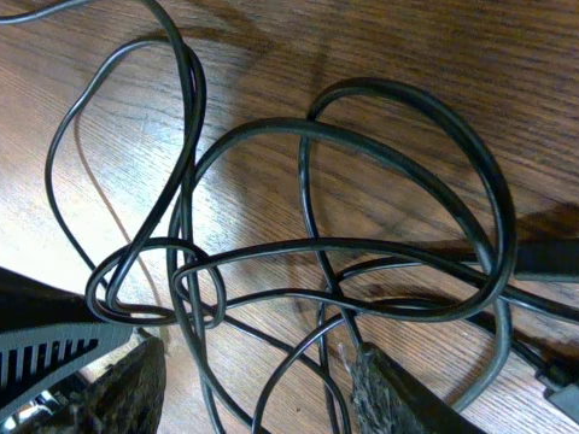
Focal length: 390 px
**What distance separates the spot at (103,222) from the camera (cm)?**
23.4 cm or so.

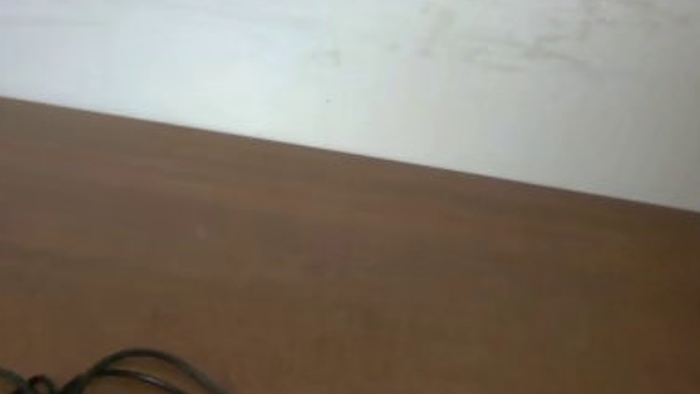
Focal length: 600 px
**What distance separates the spot at (46,376) from the camera (cm)?**
31.9 cm or so.

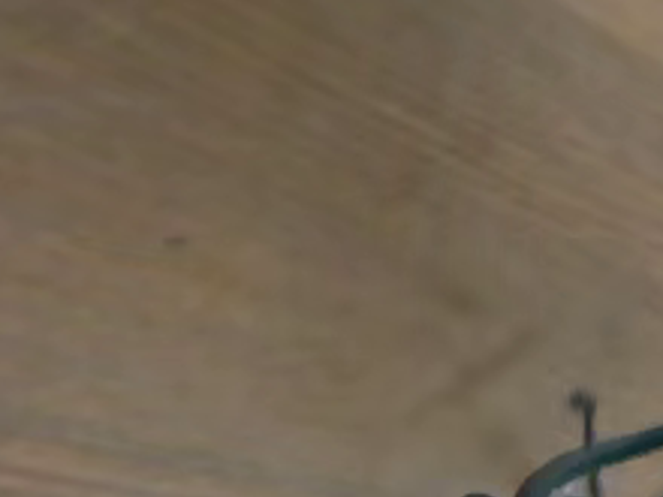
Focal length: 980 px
**What distance separates the spot at (320,194) from the camera (cm)?**
39.0 cm or so.

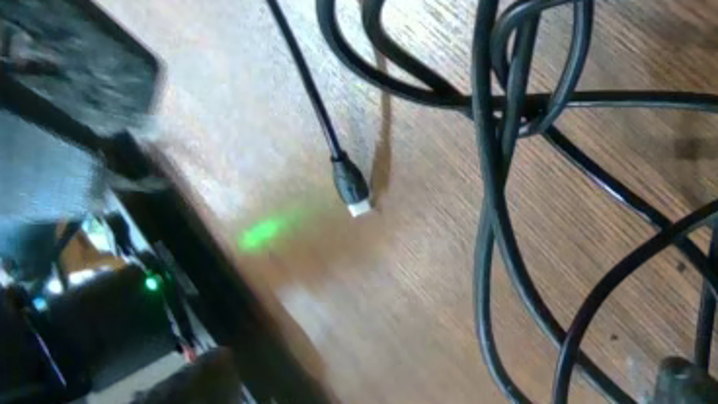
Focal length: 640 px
**What distance separates the spot at (311,354) from the camera (cm)?**
35.4 cm or so.

